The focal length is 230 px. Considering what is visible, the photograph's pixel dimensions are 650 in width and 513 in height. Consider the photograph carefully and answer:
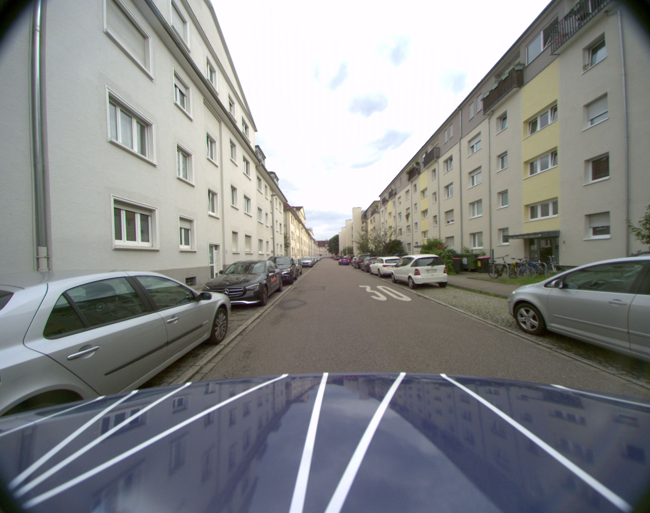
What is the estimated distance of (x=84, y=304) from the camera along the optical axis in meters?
2.06

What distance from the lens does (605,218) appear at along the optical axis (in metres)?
10.7

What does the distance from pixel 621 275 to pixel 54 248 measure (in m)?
10.5

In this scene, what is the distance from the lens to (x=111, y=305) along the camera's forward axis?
7.62 feet

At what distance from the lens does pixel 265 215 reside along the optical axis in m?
24.5

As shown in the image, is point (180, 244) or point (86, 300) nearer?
point (86, 300)

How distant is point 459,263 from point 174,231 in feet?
52.5

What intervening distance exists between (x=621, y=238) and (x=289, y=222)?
1496 inches

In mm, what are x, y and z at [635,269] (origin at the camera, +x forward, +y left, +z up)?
(3071, -4157, -146)

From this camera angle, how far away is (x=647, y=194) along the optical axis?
9.18 meters

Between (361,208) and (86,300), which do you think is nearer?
(86,300)

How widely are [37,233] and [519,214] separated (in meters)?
21.9

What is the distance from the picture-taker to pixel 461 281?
40.7ft

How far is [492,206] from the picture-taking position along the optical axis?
17689 millimetres

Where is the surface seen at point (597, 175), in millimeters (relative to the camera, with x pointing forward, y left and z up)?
(11311, -13451, 4113)

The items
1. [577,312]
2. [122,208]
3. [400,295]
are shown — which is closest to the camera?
[577,312]

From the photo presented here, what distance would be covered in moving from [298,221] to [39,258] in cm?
5073

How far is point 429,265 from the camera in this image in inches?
426

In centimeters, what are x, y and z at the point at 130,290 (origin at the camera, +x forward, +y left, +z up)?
(259, 222, -36)

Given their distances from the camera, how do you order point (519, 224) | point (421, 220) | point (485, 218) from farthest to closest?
1. point (421, 220)
2. point (485, 218)
3. point (519, 224)

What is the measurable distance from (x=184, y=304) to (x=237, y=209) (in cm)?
1376

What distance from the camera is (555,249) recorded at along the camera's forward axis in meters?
13.2

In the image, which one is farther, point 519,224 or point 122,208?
point 519,224
